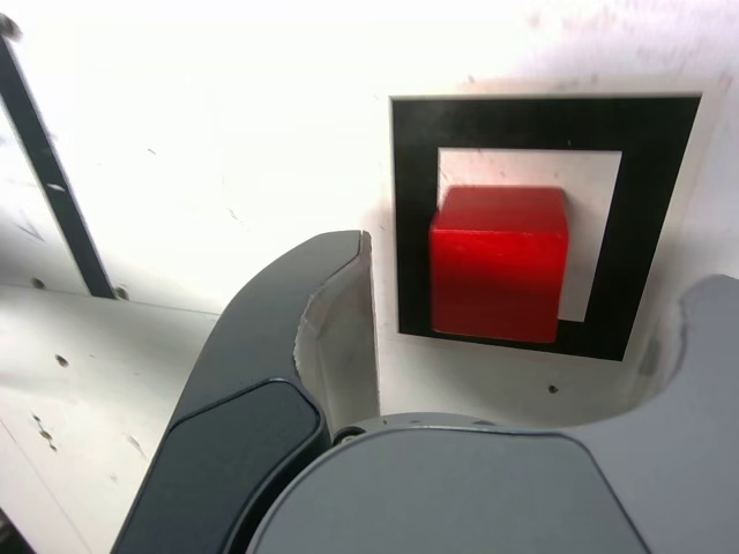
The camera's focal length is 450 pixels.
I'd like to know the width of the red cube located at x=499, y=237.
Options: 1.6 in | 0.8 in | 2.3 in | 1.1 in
1.6 in
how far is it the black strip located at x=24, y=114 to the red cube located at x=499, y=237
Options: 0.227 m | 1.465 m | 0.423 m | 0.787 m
0.227 m
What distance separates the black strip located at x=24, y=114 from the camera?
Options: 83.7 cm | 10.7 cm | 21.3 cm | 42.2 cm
21.3 cm
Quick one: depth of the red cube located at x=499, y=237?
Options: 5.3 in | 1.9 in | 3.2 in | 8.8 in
5.3 in
